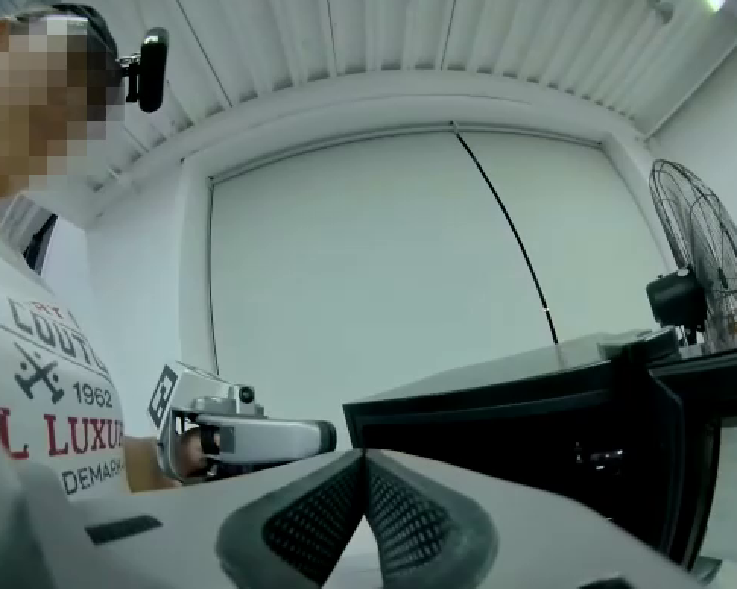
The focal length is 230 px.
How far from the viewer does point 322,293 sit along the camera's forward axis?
1.035m

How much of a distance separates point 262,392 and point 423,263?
3.088 feet

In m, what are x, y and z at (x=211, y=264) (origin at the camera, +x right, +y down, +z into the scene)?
(-0.858, -0.185, 1.140)

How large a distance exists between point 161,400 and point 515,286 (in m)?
1.252

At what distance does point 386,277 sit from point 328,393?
0.573 meters

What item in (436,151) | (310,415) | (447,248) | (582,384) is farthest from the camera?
(436,151)

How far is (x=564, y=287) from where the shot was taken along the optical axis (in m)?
1.009

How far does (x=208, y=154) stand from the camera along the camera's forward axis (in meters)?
1.225

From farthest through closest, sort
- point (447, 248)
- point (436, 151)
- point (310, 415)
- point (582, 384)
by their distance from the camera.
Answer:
point (436, 151) > point (447, 248) > point (310, 415) > point (582, 384)

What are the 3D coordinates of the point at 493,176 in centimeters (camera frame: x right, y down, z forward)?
(74.5, -73.6, 125.6)

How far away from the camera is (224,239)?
1.190 m

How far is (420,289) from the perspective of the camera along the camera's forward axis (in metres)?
1.021

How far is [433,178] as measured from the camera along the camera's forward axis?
124.6cm

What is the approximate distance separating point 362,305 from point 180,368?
0.861 m

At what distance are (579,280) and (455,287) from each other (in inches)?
30.93

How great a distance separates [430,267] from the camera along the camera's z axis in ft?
3.458

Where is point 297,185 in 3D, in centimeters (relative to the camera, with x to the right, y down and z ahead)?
(-40.9, -63.7, 127.4)

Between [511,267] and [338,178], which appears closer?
[511,267]

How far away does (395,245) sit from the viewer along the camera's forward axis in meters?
1.101

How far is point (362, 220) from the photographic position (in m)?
1.158

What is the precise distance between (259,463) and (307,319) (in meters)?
0.908
